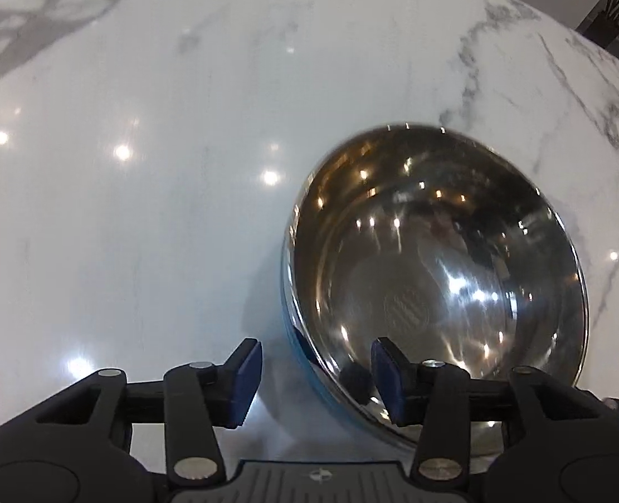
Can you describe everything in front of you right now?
A shiny metal bowl with a bluish outside sits on a white, glossy surface with grey marble-like veins. Bright spots of light reflect off both the bowl and the surface. The two dark fingers of my gripper reach in from the bottom of the view, with one of them overlapping the bowl.
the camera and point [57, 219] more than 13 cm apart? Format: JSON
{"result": true}
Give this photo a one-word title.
Bowl
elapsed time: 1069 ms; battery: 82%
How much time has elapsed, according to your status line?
1069 ms
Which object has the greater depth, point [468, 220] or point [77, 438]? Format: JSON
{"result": "point [468, 220]"}
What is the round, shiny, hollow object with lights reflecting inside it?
It is a metal bowl.
